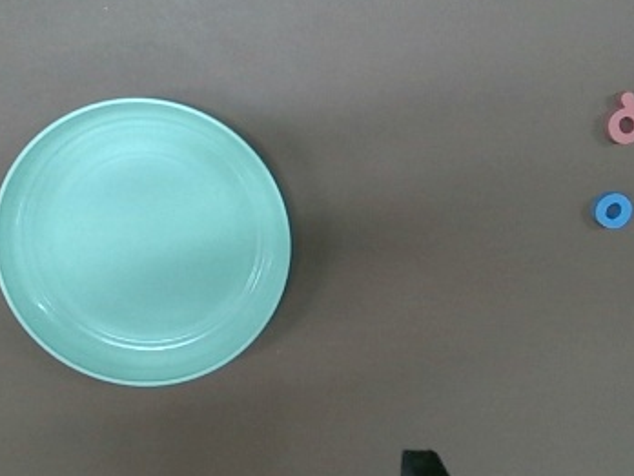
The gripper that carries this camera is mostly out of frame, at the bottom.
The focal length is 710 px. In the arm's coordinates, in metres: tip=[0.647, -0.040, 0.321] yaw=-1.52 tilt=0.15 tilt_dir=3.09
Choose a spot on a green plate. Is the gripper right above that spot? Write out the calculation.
Green plate: at (144, 243)
Spot straight below the gripper: (230, 177)
Offset right in the image ≈ -0.060 m
Offset up in the image ≈ -0.045 m
Image right, in the arm's axes = (cos(yaw), sin(yaw)) = (cos(-1.52), sin(-1.52)) = (0.051, -0.999)
Image up, in the arm's axes = (-sin(yaw), cos(yaw)) = (0.999, 0.051)
Move = offset right × image right + offset up × image up = -0.060 × (0.051, -0.999) + (-0.045) × (0.999, 0.051) = (-0.048, 0.058) m
New position = tip + move = (0.647, -0.040) + (-0.048, 0.058) = (0.599, 0.018) m
Length of the move = √((-0.048)² + 0.058²) = 0.075 m
Lined up (within 0.02 m)? 0.075 ≥ 0.02, so no
